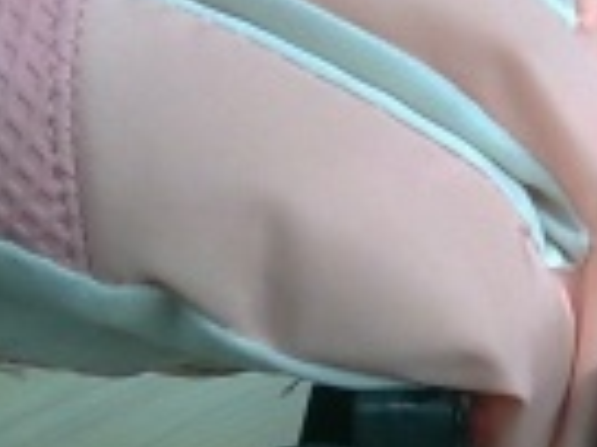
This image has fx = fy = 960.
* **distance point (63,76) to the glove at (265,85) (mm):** 15
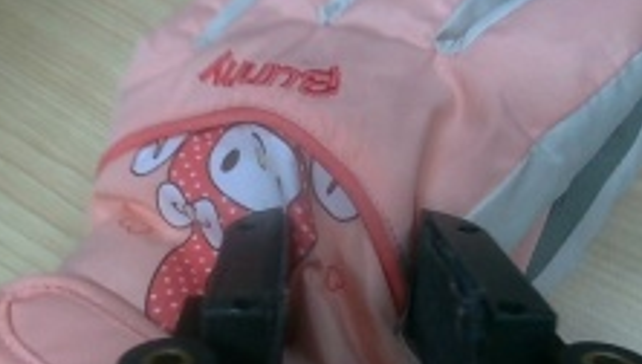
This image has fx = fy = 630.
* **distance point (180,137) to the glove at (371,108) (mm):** 36
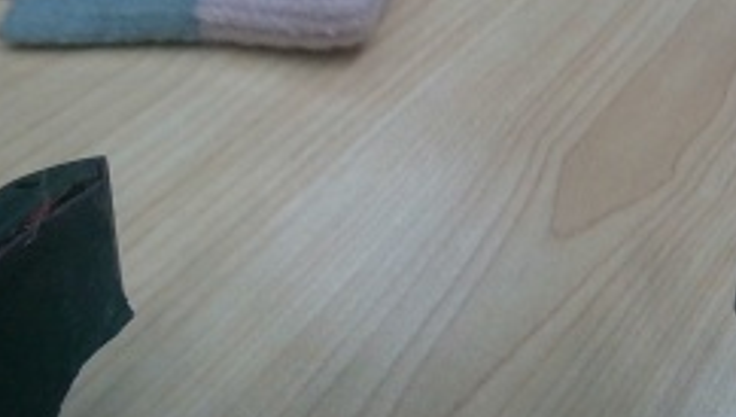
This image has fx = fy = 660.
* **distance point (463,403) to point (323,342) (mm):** 30
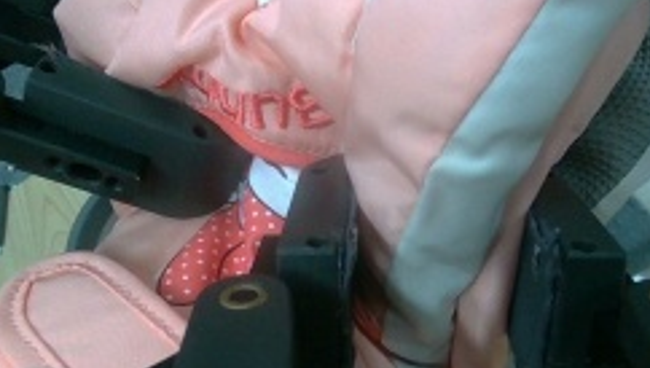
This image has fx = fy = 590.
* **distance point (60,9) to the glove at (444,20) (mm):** 81
